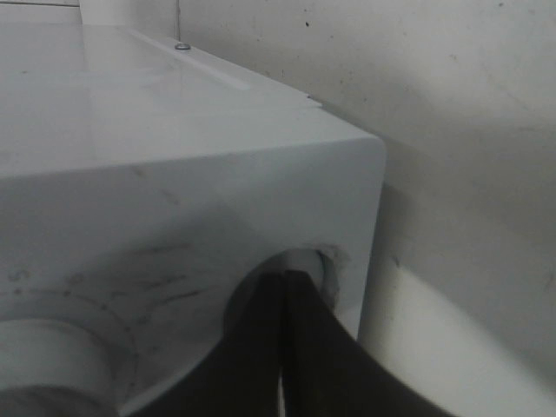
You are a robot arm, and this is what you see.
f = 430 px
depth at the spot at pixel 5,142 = 8.8 cm
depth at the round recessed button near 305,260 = 11.3 cm
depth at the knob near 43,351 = 7.9 cm
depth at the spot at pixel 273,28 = 20.0 cm
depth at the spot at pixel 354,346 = 8.1 cm
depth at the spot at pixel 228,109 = 12.6 cm
